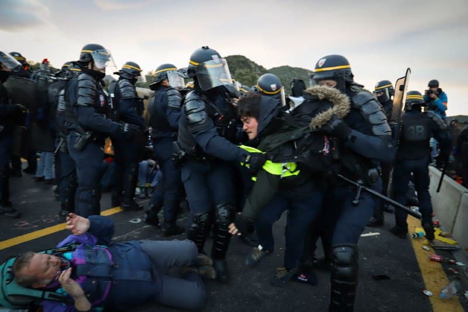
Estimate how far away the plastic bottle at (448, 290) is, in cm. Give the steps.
Opposite edges: (440, 297), (460, 283)
Actual size ≈ 22.1 cm
Size in the image = √((460 - 440)² + (297 - 283)²) = 24 px
Focal length ≈ 300 px
Depth = focal length · actual size / size in the image = 300 · 22.1 / 24 = 276.2 cm
